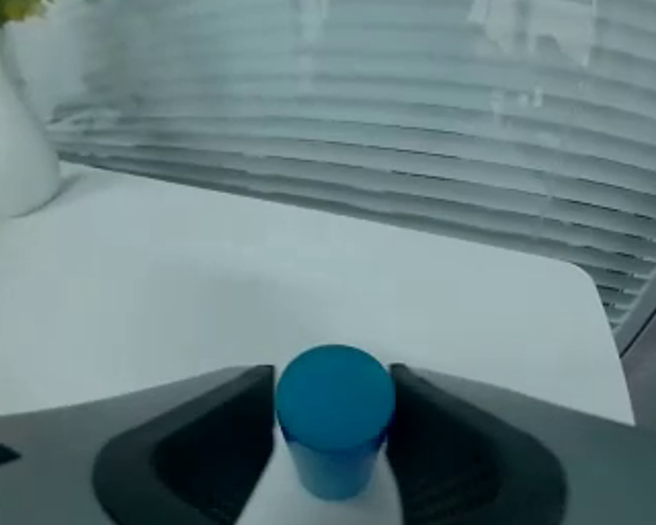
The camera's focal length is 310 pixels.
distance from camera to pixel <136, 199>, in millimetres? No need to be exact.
282

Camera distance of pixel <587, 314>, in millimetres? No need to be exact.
157

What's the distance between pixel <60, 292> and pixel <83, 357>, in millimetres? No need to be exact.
72

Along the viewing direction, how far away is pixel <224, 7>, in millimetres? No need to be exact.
238

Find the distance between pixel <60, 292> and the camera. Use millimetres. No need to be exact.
183

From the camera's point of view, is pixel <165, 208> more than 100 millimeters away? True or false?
true

